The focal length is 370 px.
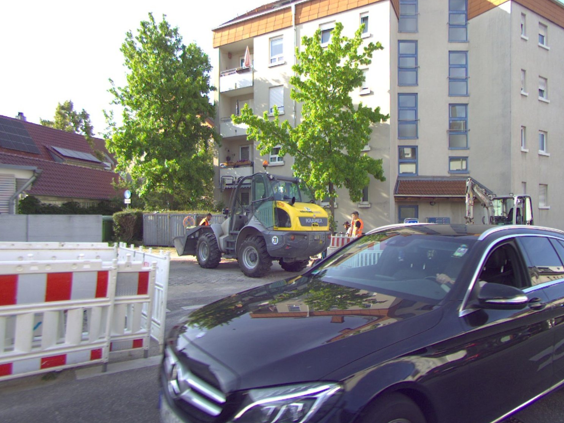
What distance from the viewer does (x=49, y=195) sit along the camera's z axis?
67.8 ft

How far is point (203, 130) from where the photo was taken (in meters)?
20.9

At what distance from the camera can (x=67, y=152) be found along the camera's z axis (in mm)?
30631

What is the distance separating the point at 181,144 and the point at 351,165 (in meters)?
10.3

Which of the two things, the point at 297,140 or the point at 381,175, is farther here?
the point at 381,175

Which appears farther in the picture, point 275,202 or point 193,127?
point 193,127

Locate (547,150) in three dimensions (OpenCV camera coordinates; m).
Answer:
(14.61, -3.21, 20.88)

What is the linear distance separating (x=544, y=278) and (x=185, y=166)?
1722 centimetres

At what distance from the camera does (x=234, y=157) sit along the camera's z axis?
24221mm

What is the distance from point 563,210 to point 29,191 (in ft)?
96.8

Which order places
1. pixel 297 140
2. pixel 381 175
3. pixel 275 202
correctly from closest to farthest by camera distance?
pixel 275 202 → pixel 297 140 → pixel 381 175

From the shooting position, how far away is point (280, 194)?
33.0 feet

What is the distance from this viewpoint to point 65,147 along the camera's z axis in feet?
103

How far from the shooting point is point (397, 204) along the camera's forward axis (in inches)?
808

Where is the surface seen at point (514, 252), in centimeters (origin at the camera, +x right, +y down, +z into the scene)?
(208, 35, 338)

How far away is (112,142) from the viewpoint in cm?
1906

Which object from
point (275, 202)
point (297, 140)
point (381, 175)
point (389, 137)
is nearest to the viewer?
point (275, 202)

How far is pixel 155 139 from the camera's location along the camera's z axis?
63.8 feet

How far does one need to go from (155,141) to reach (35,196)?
6.84 meters

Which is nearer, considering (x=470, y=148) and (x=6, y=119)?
(x=470, y=148)

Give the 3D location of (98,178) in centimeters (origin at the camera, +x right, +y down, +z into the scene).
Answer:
(-1258, -218, 2549)

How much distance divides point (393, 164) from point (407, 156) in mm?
1077

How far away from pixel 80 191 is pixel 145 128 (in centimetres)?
674
